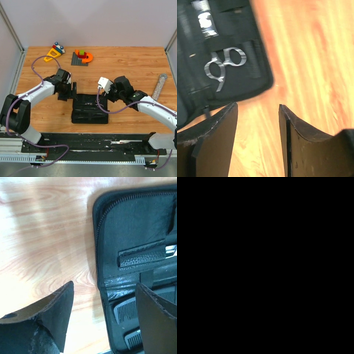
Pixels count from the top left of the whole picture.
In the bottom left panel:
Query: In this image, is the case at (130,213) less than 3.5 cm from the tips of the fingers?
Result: No
